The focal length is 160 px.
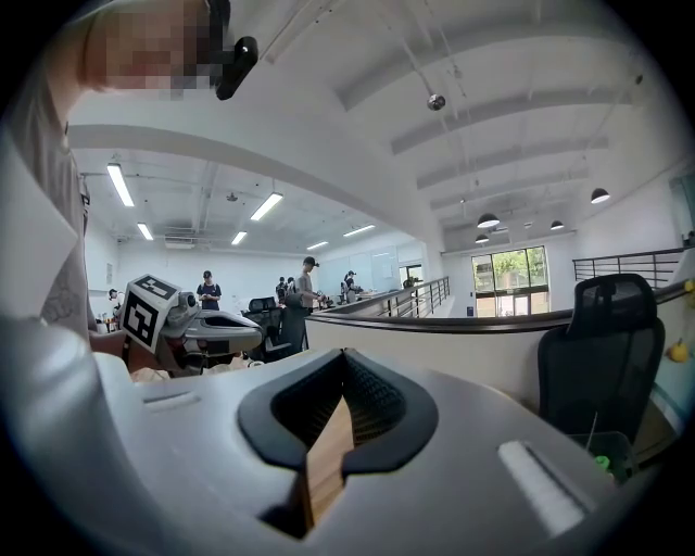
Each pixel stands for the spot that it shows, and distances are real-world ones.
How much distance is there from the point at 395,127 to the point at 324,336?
3342mm

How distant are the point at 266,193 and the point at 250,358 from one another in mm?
3738

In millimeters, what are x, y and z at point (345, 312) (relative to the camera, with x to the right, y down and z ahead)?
(-5, 382, 1591)

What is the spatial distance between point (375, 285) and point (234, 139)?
17.218ft

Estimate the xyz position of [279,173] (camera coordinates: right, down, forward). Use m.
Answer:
(-0.548, -0.826, 1.173)

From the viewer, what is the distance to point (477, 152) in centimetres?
256.9

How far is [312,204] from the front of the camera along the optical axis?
15.180 feet

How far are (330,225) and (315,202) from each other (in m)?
1.77

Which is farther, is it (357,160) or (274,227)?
(274,227)

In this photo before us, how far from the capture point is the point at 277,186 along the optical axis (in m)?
3.40

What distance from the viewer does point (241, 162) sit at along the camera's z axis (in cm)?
95.0

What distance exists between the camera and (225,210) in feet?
12.64

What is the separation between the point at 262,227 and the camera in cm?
559.5

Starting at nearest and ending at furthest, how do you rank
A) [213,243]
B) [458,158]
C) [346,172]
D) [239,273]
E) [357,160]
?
[346,172] < [357,160] < [458,158] < [213,243] < [239,273]

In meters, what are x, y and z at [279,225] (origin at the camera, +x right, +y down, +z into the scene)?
(-2.468, -1.786, 5.702)

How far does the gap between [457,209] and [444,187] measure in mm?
1393

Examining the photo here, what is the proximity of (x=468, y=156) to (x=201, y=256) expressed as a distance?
8327mm

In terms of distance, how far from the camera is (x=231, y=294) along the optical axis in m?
5.32

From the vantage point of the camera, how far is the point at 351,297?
5.38 m

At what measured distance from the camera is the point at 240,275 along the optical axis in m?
5.62

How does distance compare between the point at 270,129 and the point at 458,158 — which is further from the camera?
the point at 458,158

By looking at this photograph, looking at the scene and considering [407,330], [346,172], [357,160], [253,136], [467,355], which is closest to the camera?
[467,355]

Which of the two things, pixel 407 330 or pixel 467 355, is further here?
pixel 407 330
